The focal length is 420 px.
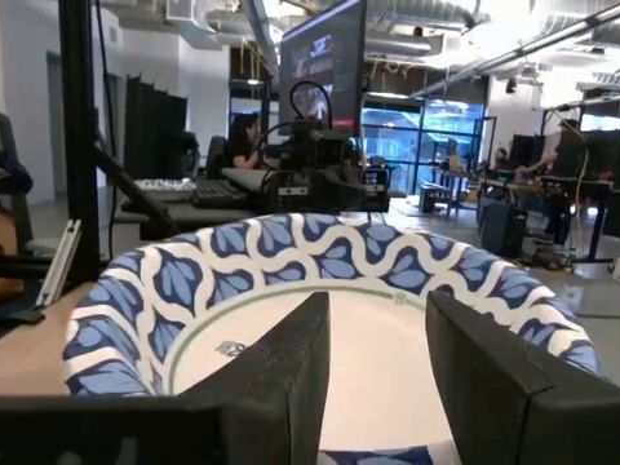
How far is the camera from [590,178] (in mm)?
4480

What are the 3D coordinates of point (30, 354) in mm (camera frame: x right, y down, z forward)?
(-320, 141, 506)

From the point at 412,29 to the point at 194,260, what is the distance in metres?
6.704

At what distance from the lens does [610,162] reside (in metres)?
4.491

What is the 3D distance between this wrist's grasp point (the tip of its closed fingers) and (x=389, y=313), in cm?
11.0

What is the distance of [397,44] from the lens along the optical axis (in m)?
5.982

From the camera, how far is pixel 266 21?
5014mm

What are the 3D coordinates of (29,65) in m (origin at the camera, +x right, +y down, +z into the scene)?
(-3.191, -1.909, 5.034)

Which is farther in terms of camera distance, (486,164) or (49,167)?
(486,164)

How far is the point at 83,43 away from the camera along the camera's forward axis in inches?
26.34

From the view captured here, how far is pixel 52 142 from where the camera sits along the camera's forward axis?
17.539ft

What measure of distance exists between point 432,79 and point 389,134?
1066mm

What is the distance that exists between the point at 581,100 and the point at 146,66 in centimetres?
616.1

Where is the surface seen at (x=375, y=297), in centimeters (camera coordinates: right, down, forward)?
(3.5, 3.5, 22.3)

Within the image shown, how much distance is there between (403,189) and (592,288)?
9.938 feet

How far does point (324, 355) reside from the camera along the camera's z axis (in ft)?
0.294

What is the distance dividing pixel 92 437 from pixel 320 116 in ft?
4.209

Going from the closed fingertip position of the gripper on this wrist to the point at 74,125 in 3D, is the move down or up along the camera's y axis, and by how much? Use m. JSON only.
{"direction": "up", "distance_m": 0.188}

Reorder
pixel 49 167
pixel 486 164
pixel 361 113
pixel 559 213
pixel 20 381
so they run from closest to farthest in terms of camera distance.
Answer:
pixel 20 381 < pixel 361 113 < pixel 559 213 < pixel 49 167 < pixel 486 164

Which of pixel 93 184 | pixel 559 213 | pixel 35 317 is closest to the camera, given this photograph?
pixel 35 317

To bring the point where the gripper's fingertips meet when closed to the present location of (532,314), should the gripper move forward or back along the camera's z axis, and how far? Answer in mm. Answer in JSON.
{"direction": "forward", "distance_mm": 65}

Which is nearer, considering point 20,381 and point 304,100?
point 20,381

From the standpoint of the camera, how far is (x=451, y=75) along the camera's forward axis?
19.884 feet

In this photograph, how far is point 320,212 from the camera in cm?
58.7

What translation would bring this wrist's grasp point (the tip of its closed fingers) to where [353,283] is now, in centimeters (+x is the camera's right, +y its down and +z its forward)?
(0.5, 0.8, 12.0)

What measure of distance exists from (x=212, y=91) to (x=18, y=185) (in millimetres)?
5493

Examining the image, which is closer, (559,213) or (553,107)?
(559,213)
